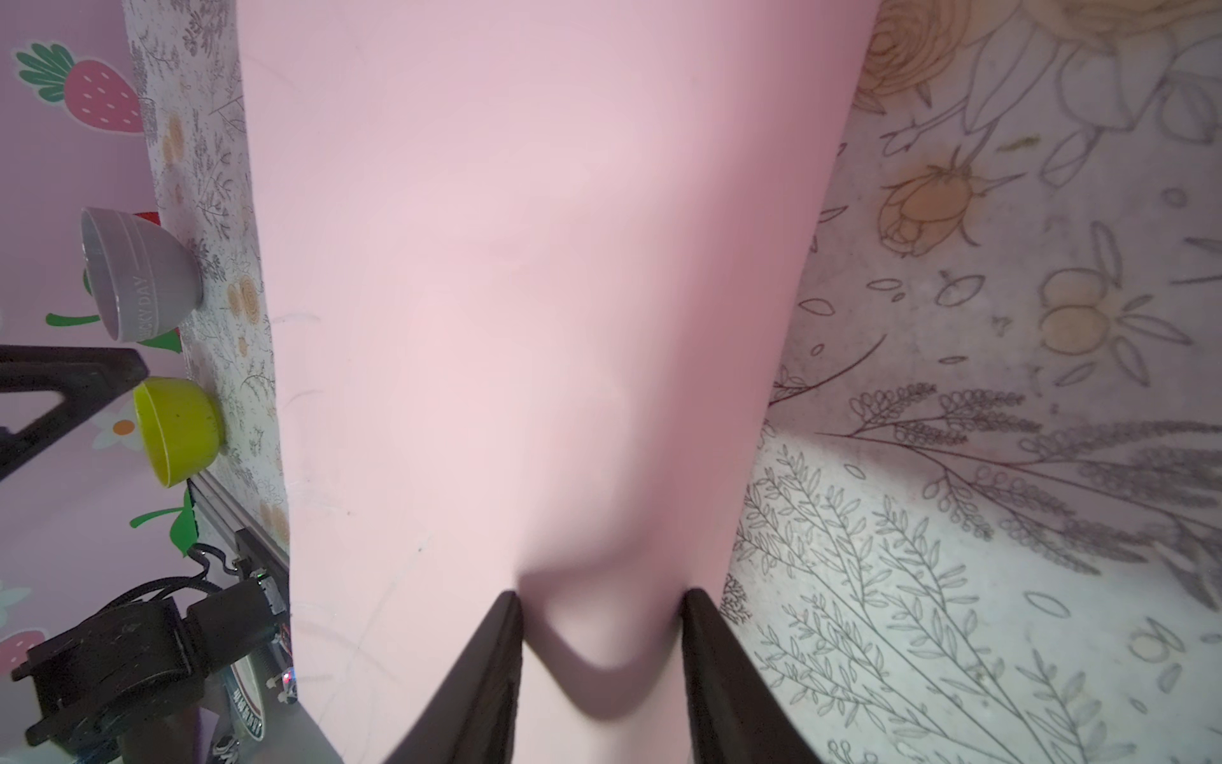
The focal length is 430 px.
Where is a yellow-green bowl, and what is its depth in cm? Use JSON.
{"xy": [180, 423], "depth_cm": 43.6}
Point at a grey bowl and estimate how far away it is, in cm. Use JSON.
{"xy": [146, 284], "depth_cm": 38.3}
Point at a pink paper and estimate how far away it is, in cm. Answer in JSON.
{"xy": [541, 179], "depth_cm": 7.5}
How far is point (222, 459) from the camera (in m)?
0.498
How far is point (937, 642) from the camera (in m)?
0.117
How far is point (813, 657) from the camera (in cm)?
13.7
